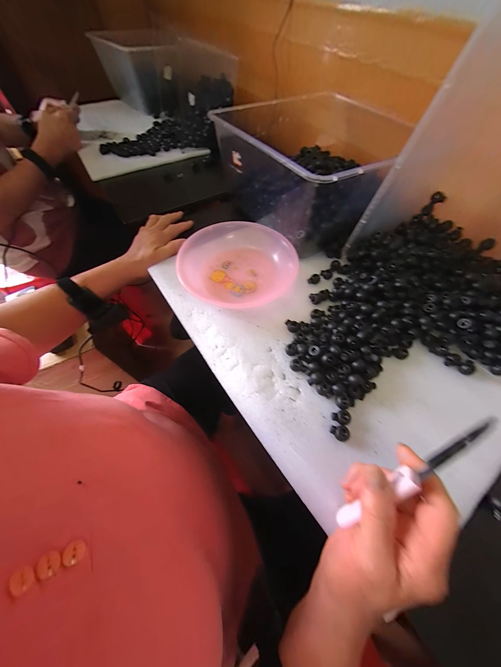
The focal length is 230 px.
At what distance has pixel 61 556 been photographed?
0.141 metres

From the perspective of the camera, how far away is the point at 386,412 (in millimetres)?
287

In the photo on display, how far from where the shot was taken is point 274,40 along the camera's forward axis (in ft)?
1.858

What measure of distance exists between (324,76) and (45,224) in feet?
2.808

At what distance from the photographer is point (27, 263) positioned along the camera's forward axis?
66.3cm

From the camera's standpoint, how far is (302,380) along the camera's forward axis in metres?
0.304

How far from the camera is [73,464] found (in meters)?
0.173

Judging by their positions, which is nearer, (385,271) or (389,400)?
(389,400)

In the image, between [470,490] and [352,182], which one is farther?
[352,182]

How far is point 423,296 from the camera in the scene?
1.139ft

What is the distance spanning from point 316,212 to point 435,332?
10.35 inches

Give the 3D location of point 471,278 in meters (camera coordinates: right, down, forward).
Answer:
(0.337, -0.083, 0.345)

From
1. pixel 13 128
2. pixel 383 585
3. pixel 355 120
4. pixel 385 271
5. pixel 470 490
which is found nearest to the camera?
pixel 383 585

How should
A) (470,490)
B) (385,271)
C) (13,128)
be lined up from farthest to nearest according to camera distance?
1. (13,128)
2. (385,271)
3. (470,490)

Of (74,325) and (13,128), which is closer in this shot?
(74,325)

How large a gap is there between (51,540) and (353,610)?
0.698 ft

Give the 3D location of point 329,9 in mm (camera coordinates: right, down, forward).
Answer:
(158, -652, 454)

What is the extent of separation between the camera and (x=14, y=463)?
0.151m

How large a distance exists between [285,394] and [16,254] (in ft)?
2.737

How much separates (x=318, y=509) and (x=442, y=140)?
49.7 cm

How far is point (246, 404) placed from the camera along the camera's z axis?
0.291m

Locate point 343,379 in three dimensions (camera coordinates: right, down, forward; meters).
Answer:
(0.119, 0.059, 0.288)

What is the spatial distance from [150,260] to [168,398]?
26.6 centimetres
